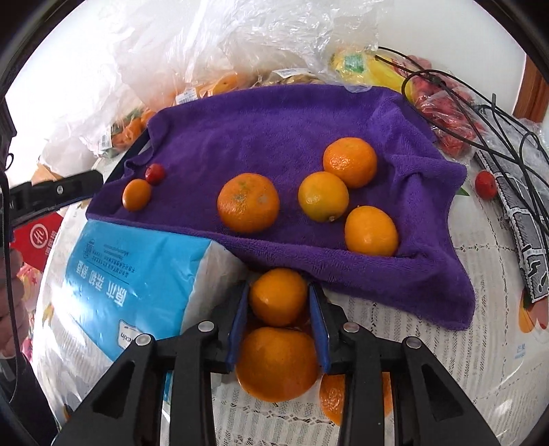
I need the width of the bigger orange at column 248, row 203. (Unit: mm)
It's about 42 millimeters across.
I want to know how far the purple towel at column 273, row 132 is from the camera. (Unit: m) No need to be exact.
I'd say 0.21 meters.
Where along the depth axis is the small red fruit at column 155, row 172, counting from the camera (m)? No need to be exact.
Roughly 0.20 meters from the viewpoint.
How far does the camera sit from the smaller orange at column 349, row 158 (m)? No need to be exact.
0.14 meters.
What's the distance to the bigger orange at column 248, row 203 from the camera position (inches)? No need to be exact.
The camera is 5 inches from the bigger orange at column 248, row 203.
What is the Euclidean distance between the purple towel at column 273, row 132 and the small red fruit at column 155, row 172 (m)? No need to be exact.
Approximately 0.14 meters.
